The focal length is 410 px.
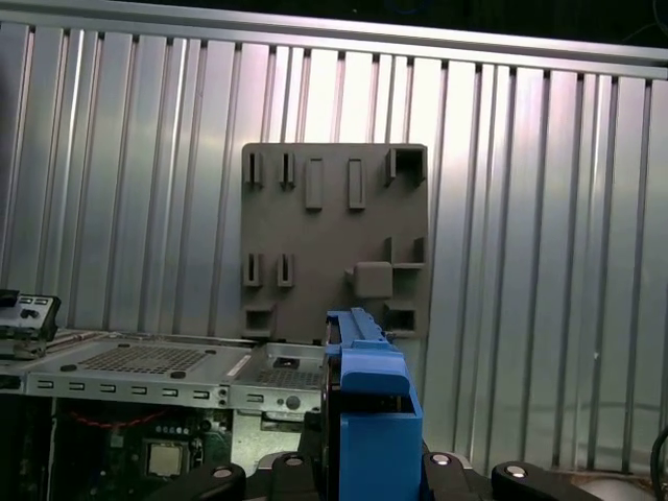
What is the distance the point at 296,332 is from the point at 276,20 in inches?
14.00

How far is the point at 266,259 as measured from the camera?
454mm

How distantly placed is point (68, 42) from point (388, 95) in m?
0.374

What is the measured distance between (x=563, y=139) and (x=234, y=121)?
14.86 inches

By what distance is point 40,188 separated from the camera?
0.461 meters

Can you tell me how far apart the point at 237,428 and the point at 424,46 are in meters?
0.441

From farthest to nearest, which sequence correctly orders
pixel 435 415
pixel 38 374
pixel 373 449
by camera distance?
pixel 435 415 → pixel 38 374 → pixel 373 449

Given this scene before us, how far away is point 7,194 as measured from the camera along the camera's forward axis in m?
0.459

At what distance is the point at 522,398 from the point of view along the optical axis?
0.463 m

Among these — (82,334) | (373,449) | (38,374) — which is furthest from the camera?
(82,334)

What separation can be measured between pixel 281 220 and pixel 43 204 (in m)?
0.270

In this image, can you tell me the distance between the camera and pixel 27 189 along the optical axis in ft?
1.510

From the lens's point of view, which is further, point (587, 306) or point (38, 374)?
point (587, 306)

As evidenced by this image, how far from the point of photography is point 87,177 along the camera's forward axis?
46.2cm

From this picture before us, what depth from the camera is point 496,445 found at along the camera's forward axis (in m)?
0.461

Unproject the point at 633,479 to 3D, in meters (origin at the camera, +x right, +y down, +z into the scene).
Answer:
(0.331, 0.248, 0.453)

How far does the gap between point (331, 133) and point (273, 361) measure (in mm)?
259

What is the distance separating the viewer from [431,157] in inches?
18.50

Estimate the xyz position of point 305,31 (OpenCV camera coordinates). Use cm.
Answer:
(-3.4, -25.7, 47.1)

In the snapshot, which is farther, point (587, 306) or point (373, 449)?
point (587, 306)

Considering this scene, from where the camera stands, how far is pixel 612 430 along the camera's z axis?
0.463 meters

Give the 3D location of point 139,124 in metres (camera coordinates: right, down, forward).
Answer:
(-0.222, -0.149, 0.465)
